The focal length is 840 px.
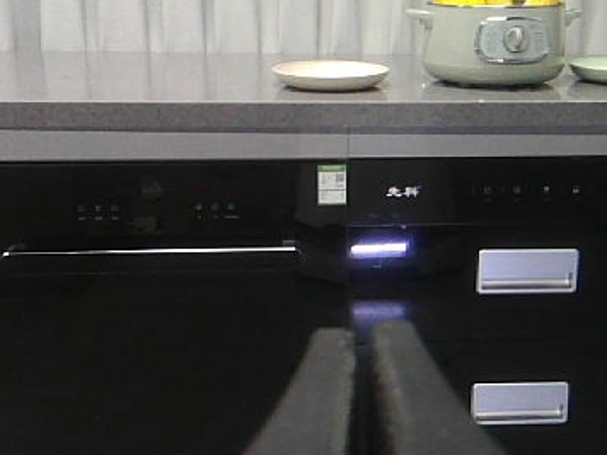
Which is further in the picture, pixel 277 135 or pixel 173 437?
pixel 173 437

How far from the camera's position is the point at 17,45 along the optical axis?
187.2 cm

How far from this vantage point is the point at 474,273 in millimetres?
1346

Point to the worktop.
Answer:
(89, 87)

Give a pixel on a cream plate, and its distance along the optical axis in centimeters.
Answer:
(331, 74), 144.1 centimeters

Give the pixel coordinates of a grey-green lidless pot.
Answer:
(493, 45)

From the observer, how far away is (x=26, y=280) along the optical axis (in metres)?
1.323

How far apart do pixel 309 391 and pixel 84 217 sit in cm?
124.6

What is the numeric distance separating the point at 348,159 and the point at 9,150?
497 millimetres

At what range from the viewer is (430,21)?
4.541ft

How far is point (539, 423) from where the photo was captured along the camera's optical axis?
1436 mm

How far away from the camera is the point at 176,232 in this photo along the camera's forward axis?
1313 millimetres

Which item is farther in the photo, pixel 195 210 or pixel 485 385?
pixel 485 385

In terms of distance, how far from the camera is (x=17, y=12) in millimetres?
1857

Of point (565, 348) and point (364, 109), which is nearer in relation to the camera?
point (364, 109)

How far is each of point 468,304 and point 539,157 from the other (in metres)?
0.264

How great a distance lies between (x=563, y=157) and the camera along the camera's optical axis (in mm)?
1286

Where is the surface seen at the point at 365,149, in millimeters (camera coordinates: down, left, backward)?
(-119, -96, -1276)

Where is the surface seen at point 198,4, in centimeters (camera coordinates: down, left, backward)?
(-48.4, 22.5, -182.0)

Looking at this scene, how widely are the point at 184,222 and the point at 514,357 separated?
1.901 feet
